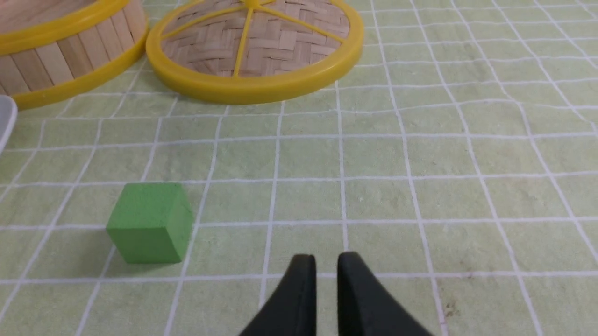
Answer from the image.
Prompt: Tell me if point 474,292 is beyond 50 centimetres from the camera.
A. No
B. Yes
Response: A

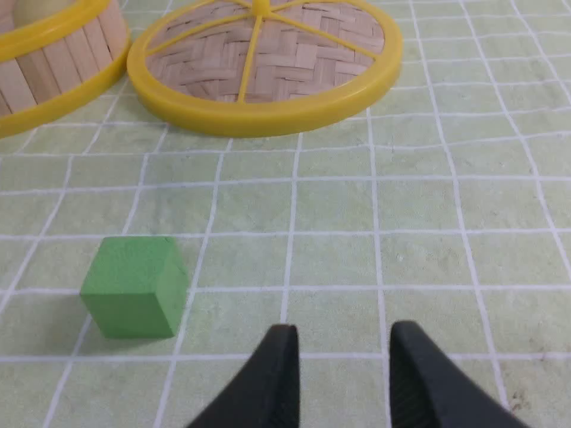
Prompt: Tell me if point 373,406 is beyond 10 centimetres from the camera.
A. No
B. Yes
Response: B

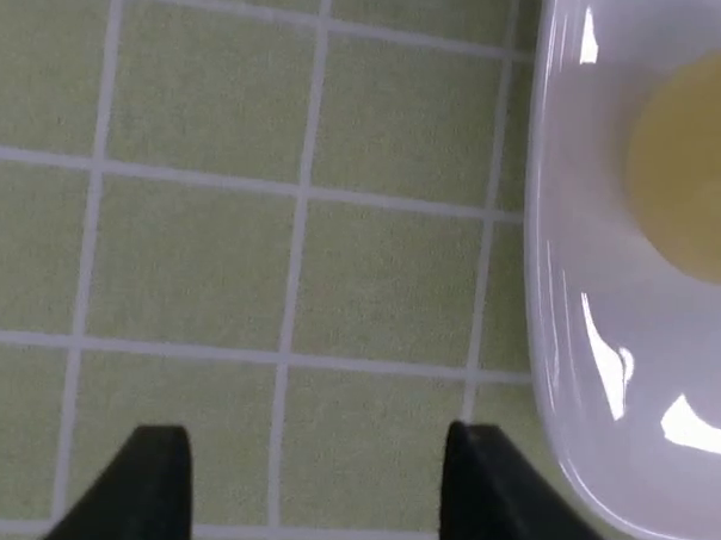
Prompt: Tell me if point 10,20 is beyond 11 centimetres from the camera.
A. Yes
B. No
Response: A

